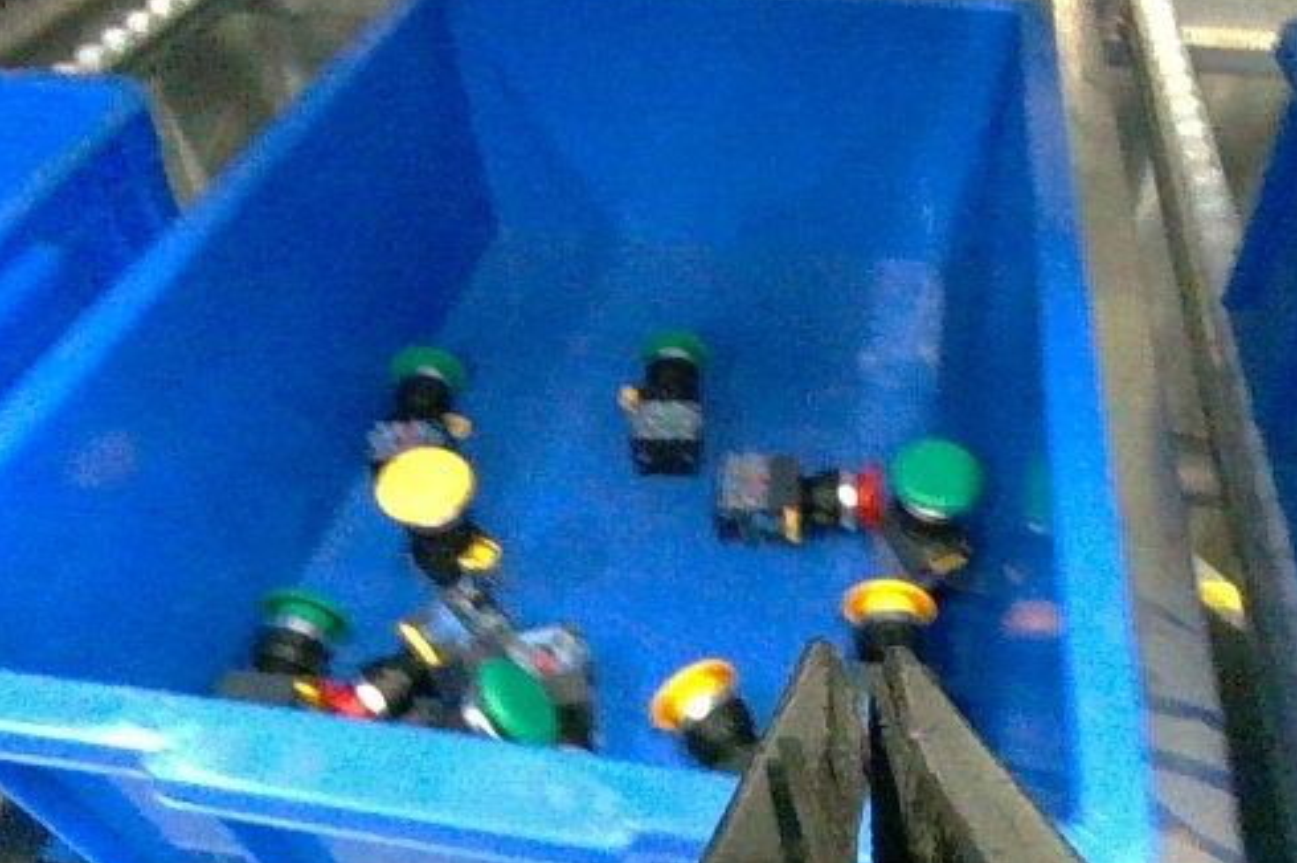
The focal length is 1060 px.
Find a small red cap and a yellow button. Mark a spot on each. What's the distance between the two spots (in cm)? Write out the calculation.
Small red cap: at (840, 499), depth ≈ 49.1 cm
Yellow button: at (422, 488), depth ≈ 46.6 cm
Offset in the image plane ≈ 18.7 cm
Depth offset = 49.1 - 46.6 = 2.5 cm
Distance = sqrt(offset in the image plane^2 + depth offset^2) = sqrt(18.7^2 + 2.5^2) = 18.9 cm
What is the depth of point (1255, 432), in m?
0.537
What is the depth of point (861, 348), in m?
0.621
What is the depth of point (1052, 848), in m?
0.070
